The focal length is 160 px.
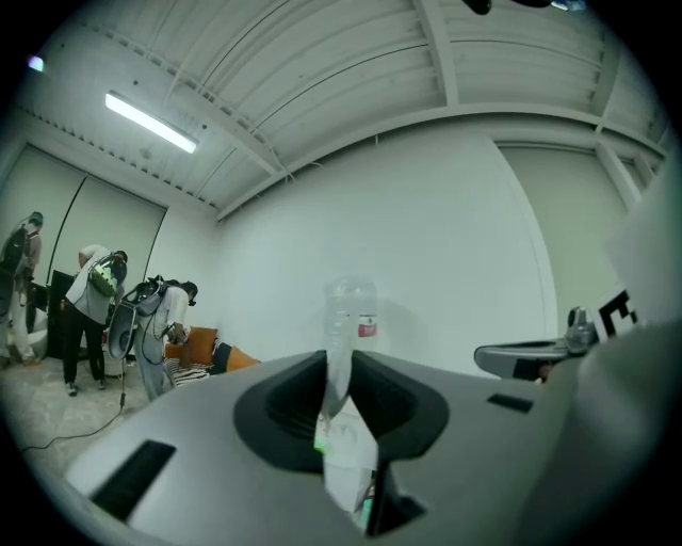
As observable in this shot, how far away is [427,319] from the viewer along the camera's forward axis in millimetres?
790

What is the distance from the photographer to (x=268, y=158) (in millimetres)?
1503

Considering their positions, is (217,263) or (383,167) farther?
(217,263)

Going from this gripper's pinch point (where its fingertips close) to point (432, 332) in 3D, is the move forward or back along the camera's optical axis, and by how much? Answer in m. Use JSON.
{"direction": "forward", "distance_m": 0.652}

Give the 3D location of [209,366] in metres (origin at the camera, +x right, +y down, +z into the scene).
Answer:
(-1.549, 1.094, 1.419)

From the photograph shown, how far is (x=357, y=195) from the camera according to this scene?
1.237 metres

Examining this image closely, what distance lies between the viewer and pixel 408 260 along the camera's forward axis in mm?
923

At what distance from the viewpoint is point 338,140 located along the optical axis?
126.7cm

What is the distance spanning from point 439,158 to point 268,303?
75.41 inches

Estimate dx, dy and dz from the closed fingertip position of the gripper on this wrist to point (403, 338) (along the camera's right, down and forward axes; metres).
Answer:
(0.336, 0.308, 0.713)

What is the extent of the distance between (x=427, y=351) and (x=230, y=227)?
3.063 meters

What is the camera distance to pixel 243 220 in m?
2.158

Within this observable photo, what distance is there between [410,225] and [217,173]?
8.497 ft

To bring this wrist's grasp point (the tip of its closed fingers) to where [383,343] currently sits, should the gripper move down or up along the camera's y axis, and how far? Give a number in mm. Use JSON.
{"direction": "down", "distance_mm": 354}

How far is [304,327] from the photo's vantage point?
116.5cm

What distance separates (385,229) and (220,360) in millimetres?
2206

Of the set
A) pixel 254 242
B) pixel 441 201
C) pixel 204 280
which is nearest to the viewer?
pixel 441 201

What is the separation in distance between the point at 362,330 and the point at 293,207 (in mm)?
1462

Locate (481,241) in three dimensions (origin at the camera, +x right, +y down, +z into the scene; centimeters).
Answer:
(80.0, -18.3, 74.1)

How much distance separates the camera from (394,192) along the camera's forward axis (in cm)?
108.2

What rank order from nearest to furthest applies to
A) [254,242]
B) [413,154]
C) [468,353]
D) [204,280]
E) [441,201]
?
[468,353], [441,201], [413,154], [254,242], [204,280]

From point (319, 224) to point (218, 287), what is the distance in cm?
187.1

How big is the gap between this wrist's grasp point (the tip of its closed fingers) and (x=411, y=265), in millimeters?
903

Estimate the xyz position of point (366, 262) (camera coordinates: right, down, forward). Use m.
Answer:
(0.165, -0.070, 1.055)

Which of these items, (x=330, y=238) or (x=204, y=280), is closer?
(x=330, y=238)

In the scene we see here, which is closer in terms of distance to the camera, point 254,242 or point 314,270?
point 314,270

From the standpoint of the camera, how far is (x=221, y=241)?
241.3 cm
